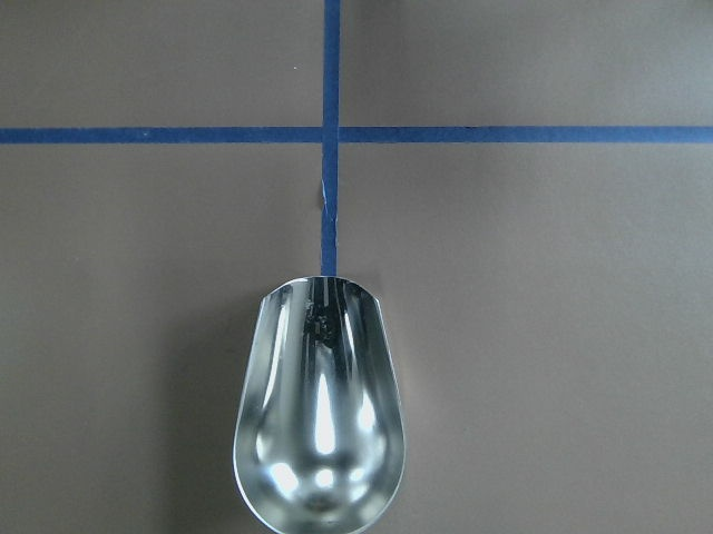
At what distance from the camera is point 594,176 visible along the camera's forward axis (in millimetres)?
321

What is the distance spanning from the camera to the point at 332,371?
31.2cm

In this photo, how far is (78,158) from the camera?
0.333 m

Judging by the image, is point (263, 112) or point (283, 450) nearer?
point (283, 450)

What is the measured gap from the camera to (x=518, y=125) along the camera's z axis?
0.322 meters

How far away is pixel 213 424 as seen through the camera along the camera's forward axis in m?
0.333

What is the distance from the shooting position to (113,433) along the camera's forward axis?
0.336 meters

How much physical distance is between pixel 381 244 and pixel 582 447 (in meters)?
0.181

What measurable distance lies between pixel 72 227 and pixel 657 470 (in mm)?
405

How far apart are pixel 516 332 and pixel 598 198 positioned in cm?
9.8

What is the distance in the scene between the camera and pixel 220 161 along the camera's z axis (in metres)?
0.329

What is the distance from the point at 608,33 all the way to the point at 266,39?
0.213 meters

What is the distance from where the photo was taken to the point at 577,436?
0.325 metres

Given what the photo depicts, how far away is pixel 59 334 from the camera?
336 millimetres

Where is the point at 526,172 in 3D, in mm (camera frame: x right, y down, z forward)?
(105, -58, 322)

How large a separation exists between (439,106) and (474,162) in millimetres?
42

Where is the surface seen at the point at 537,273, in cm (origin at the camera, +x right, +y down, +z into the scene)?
(11.3, 0.5, 32.3)

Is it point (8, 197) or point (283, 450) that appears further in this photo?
point (8, 197)

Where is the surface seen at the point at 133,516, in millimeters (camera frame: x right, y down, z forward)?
(-147, 165, 336)

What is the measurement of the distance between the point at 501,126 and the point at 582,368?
161 millimetres
